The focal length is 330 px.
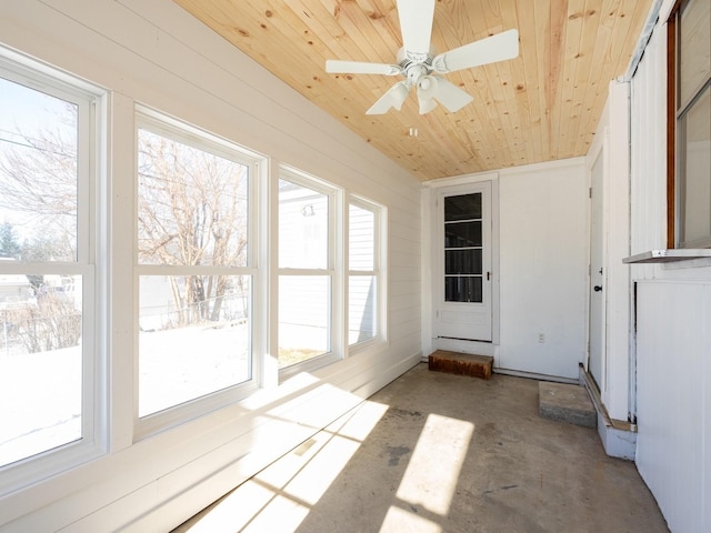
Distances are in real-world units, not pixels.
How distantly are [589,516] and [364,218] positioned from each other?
2.95 meters

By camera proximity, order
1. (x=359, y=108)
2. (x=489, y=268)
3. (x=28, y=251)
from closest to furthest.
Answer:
(x=28, y=251), (x=359, y=108), (x=489, y=268)

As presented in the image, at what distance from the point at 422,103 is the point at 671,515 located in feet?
8.41

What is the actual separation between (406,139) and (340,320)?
6.37ft

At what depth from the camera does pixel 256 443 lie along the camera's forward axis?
6.90 feet

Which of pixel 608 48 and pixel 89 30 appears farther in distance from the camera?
pixel 608 48

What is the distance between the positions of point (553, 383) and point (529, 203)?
86.1 inches

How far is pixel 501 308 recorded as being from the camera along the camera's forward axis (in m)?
4.37

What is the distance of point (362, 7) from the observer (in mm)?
1700

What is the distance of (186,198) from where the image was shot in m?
1.86

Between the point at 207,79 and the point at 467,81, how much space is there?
5.72 ft

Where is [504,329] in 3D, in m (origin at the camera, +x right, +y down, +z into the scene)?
(1.99, 0.83, 4.35)

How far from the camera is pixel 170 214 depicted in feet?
5.85

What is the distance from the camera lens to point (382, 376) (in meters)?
3.75

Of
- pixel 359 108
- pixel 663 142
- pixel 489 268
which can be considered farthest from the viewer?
pixel 489 268

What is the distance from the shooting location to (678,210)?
1727 mm

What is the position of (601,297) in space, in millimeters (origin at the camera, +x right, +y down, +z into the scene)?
(2283, 283, 3035)

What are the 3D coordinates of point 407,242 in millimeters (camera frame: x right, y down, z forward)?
(692, -320, 4383)

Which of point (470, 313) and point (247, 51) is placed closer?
point (247, 51)

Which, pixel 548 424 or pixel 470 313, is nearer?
pixel 548 424

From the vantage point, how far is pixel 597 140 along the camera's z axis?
323 cm

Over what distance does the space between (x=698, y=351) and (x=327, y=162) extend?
256 cm

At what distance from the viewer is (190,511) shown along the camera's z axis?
5.67ft
